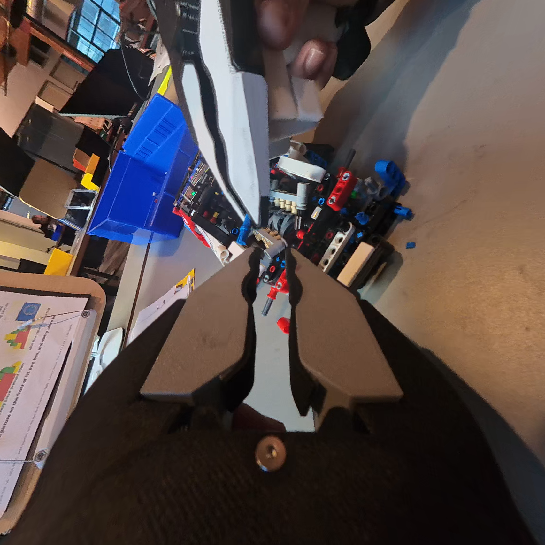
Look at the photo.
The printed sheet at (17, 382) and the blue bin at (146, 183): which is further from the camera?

blue bin

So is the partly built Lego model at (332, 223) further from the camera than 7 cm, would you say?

yes

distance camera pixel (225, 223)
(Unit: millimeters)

203

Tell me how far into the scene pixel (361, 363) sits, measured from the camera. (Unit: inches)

3

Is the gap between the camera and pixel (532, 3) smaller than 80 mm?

no

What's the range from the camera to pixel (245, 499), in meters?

0.04

